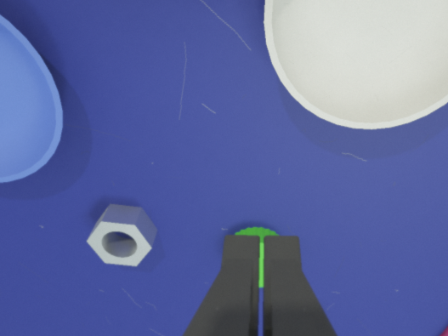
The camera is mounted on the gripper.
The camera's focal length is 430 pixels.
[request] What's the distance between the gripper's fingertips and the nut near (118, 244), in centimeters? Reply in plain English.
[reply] Straight-line range from the fingertips to the nut near (118, 244): 16.9 centimeters.
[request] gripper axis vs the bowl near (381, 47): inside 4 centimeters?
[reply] no
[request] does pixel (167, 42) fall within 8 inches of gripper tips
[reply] yes
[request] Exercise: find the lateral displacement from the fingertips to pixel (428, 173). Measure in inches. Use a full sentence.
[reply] Lining my fingers up with pixel (428, 173) takes a sideways move of 3.6 inches right.
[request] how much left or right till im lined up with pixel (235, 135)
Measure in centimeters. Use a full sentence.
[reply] The arm's lateral step to align the jaws with pixel (235, 135) is 1.6 centimeters left.
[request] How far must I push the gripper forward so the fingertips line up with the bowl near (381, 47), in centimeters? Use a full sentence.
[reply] Only counting the approach direction, the bowl near (381, 47) is forward of the fingertip plane by 11.1 centimeters.
